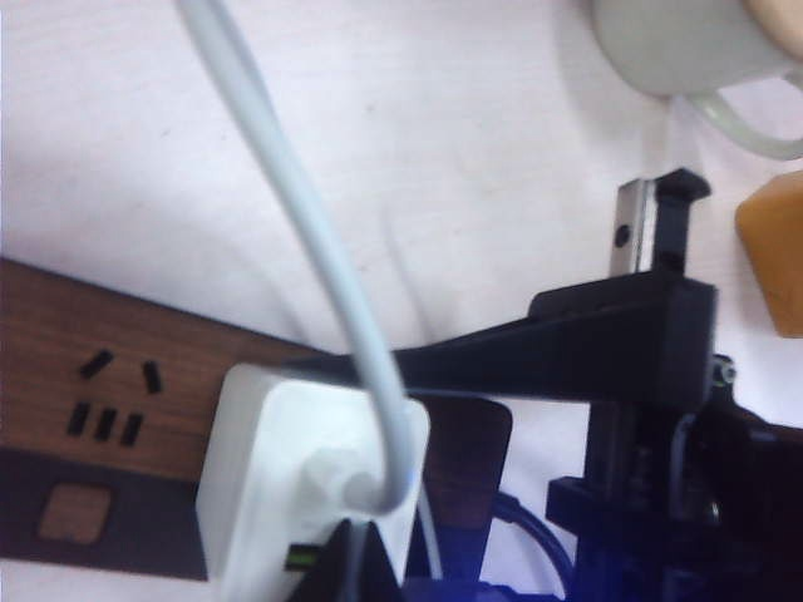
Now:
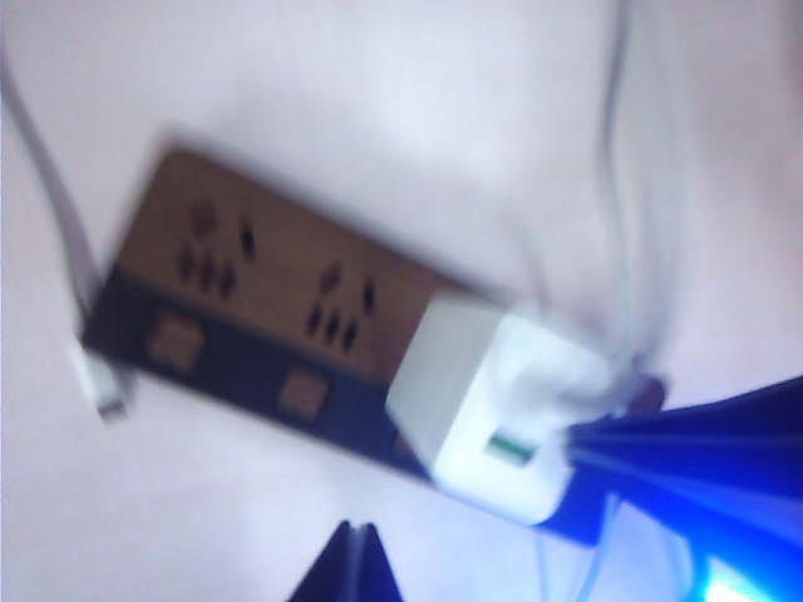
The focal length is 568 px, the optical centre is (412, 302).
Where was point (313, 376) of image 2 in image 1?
[87, 487]
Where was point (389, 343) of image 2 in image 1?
[188, 424]
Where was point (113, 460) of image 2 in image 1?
out of view
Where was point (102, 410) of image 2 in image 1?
out of view
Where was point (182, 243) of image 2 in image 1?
out of view
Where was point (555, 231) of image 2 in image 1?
[380, 261]
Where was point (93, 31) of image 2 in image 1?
out of view
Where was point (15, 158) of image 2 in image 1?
out of view
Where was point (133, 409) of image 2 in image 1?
out of view
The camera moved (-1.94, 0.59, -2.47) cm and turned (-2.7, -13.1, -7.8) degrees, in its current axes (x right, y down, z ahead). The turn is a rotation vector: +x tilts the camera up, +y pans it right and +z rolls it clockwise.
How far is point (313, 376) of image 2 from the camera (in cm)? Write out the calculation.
In image 1: (87, 487)
Lens distortion: small
Without the rotation = (87, 487) rotated by (2.7, 13.1, 7.8) degrees = (227, 409)
Shift in x = 227 - 313 = -86 px
Pixels from centre = 227 - 412 = -185 px
Depth = (focal length * move right - pixels from centre * move ahead) / shift = (568 * (-1.94) - (-185) * (-2.47)) / (-86) = (-1101.92 - 456.95) / (-86) = -1558.87 / (-86) = 18.1 cm
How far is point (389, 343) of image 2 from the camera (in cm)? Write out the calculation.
In image 1: (188, 424)
Lens distortion: small
Without the rotation = (188, 424) rotated by (2.7, 13.1, 7.8) degrees = (317, 369)
Shift in x = 317 - 389 = -72 px
Pixels from centre = 317 - 412 = -95 px
Depth = (focal length * move right - pixels from centre * move ahead) / shift = (568 * (-1.94) - (-95) * (-2.47)) / (-72) = (-1101.92 - 234.65) / (-72) = -1336.57 / (-72) = 18.6 cm
